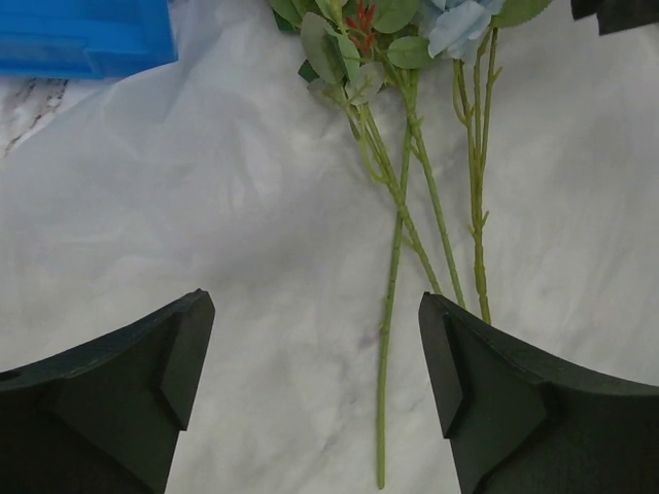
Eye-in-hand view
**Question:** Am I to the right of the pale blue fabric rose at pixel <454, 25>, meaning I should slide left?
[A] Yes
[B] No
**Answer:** [B]

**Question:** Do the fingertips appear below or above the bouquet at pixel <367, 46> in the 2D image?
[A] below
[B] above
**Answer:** [A]

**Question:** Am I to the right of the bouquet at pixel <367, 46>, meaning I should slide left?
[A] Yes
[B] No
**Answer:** [B]

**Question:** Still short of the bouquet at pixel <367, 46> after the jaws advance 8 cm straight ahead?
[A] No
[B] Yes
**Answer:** [B]

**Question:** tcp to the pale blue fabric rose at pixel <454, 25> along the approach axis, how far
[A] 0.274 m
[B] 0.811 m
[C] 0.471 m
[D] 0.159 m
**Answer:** [D]

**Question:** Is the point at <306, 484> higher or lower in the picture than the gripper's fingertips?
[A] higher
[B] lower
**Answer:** [B]

